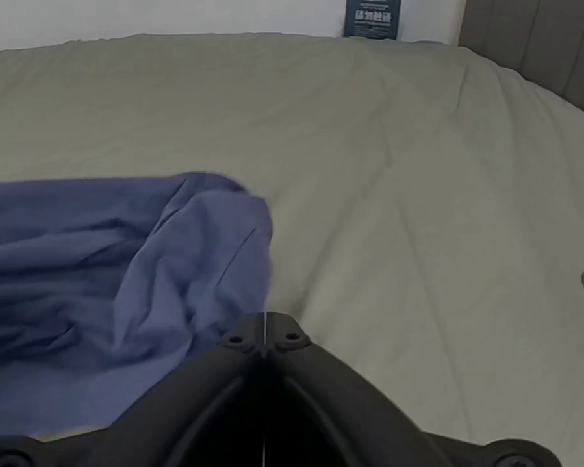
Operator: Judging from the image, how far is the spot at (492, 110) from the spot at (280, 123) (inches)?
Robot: About 15 in, straight-line.
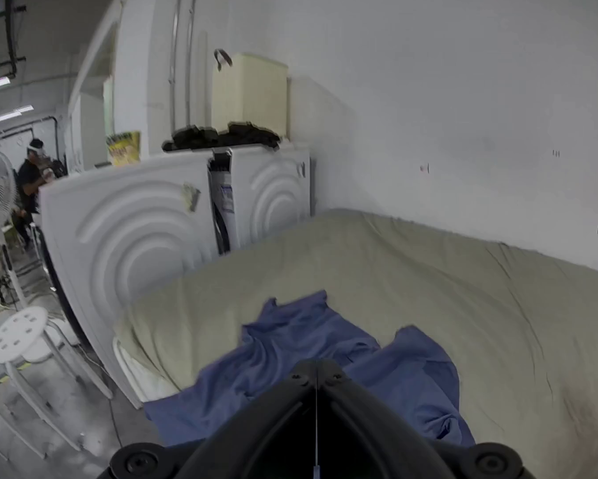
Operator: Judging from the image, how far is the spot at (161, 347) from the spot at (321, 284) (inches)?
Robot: About 15 in, straight-line.
